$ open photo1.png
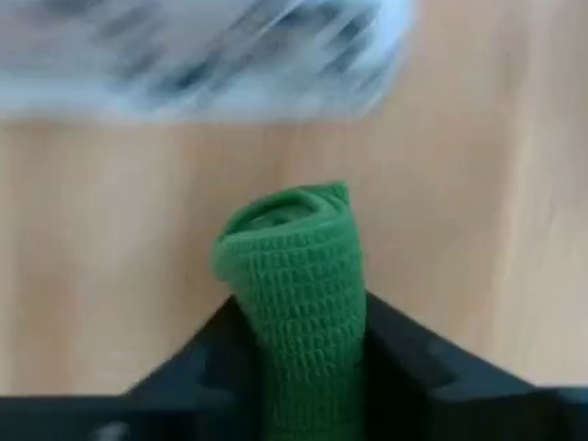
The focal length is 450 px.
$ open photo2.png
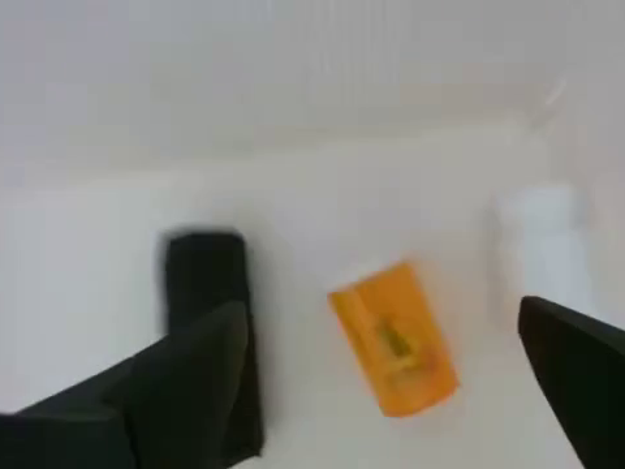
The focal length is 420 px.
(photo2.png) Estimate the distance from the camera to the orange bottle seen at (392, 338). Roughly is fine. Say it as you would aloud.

Twenty centimetres

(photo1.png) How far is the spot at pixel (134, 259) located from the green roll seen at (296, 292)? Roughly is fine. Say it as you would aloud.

Five centimetres

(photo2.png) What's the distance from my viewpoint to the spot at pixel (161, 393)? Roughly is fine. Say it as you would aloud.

Seven centimetres

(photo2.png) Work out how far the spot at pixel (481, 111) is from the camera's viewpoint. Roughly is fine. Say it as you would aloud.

Twenty-one centimetres

